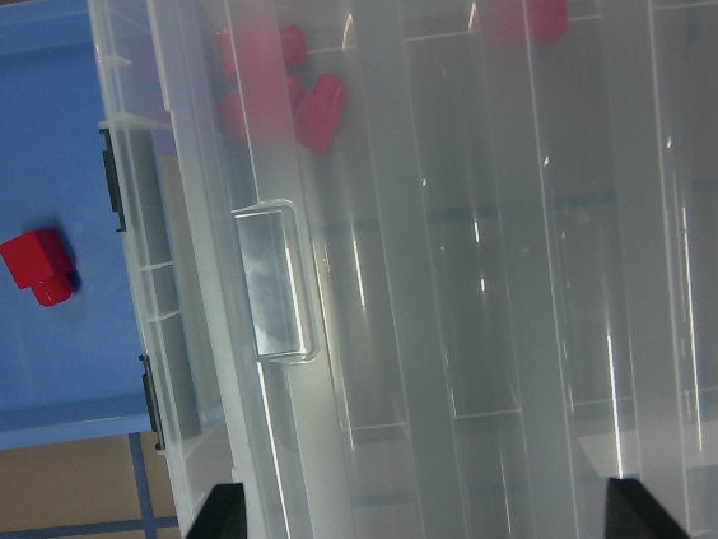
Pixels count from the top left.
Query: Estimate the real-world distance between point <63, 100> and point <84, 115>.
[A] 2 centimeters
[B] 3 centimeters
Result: [A]
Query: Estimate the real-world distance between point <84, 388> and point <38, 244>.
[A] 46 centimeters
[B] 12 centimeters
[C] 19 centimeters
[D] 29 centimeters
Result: [B]
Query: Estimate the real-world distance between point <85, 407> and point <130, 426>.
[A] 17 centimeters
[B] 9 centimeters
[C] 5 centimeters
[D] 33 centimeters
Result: [C]
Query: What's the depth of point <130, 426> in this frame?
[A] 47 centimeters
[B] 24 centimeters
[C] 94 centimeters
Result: [A]
